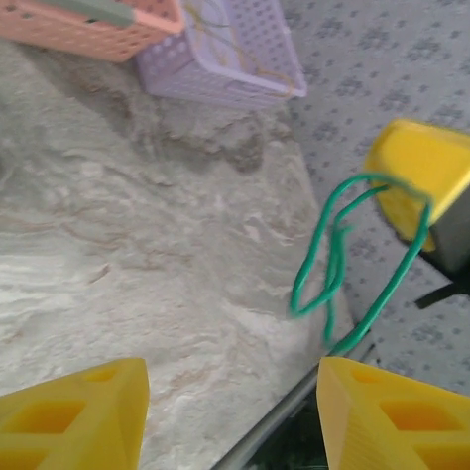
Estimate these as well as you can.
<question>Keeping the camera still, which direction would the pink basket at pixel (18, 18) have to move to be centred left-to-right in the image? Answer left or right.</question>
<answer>Right.</answer>
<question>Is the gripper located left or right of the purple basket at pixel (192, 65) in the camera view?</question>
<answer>Right.</answer>
